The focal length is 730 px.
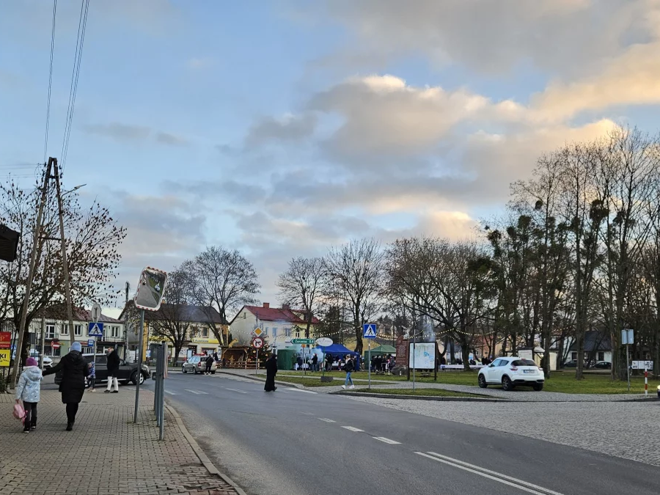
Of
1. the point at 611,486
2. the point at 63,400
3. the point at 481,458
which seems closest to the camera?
the point at 611,486

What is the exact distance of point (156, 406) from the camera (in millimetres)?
14023

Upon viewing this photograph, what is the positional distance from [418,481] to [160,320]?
236 feet

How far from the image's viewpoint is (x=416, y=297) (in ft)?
191

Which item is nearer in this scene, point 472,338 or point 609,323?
point 609,323

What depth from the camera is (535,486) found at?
9094 millimetres

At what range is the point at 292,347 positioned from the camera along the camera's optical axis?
70724mm

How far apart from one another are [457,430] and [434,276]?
140 feet

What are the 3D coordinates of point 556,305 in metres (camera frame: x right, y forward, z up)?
(14.77, 47.18, -3.77)

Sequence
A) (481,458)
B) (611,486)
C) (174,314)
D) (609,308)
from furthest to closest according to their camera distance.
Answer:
(174,314), (609,308), (481,458), (611,486)

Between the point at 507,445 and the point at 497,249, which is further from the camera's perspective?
the point at 497,249

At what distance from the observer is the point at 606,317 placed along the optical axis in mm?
45967

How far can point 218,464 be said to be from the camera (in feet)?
35.0

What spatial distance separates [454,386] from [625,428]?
1791 centimetres

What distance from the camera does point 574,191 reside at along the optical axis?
46.8 m

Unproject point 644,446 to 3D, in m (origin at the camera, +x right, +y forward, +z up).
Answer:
(5.85, 13.49, -3.71)

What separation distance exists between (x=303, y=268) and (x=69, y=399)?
62.3 m

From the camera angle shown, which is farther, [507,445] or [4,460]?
[507,445]

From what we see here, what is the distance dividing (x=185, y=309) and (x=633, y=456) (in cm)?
7076

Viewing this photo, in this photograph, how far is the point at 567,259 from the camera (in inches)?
1836

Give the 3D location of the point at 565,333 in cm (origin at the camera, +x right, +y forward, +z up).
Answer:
(1807, 5574, -660)

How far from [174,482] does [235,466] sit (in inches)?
69.1

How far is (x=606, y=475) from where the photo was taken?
1011cm
